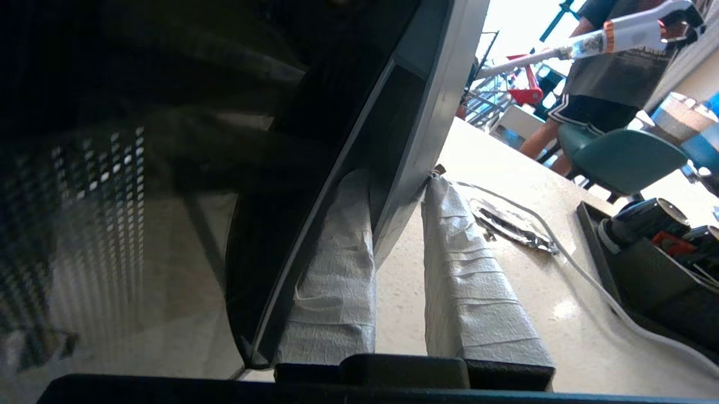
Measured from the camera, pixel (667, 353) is 0.492 m away.
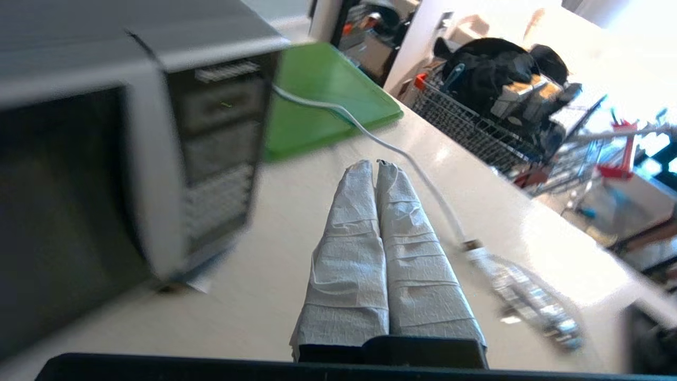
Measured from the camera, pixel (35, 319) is 0.262 m away.
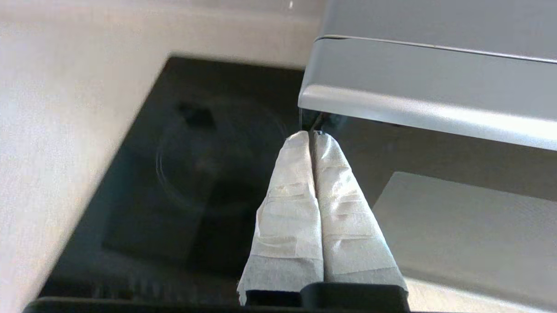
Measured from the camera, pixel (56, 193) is 0.366 m away.
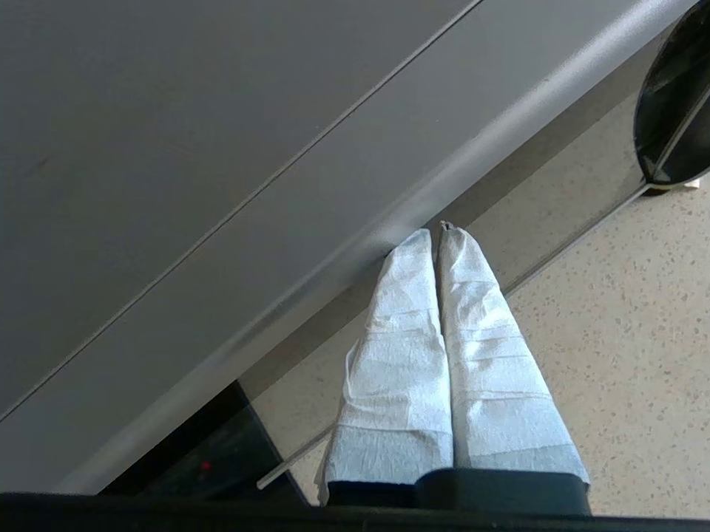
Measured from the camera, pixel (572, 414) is 0.307 m away.
